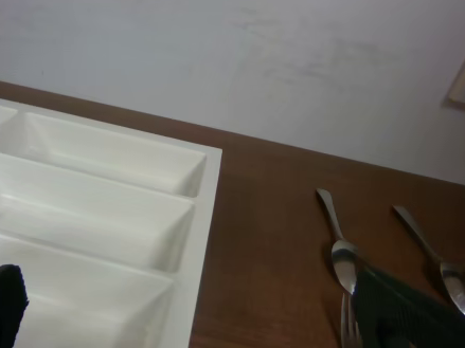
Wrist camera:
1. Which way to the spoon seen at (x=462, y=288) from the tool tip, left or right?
right
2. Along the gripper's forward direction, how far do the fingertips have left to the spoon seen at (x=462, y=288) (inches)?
8
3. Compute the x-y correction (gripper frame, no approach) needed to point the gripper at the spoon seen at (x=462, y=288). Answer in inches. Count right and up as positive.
(11, -8)
